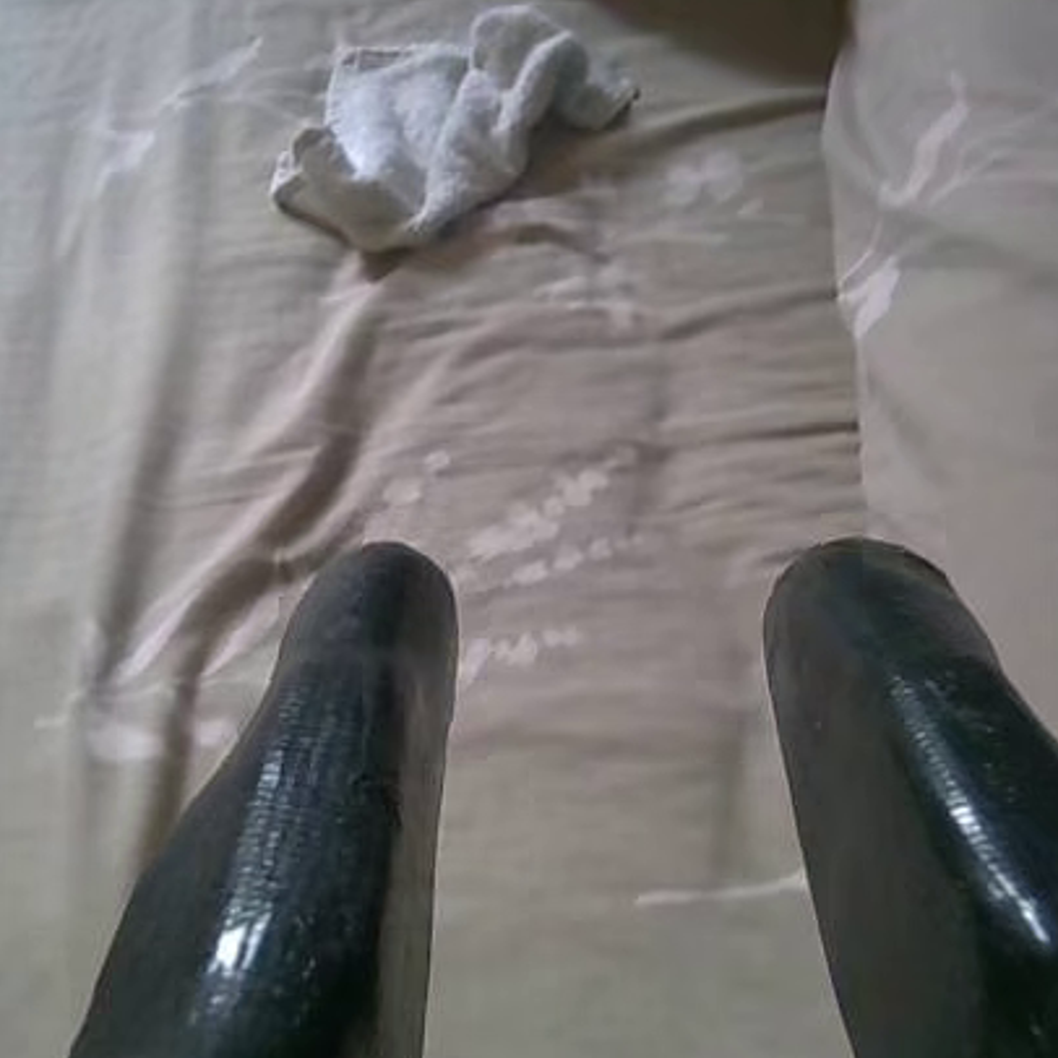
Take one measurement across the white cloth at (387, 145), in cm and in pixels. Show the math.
Physical size ≈ 17.8 cm
Edges: (289, 210), (567, 29)
Size in pixels = √((567 − 289)² + (210 − 29)²) = 332 px
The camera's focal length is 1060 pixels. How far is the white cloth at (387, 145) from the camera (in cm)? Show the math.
Depth = focal length × physical size / size in pixels = 1060 × 17.8 / 332 = 56.8 cm
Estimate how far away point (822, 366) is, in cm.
47.5
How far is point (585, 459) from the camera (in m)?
0.465
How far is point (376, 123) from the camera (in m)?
0.575
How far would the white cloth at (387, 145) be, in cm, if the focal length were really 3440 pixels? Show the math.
Depth = focal length × physical size / size in pixels = 3440 × 17.8 / 332 = 184.4 cm
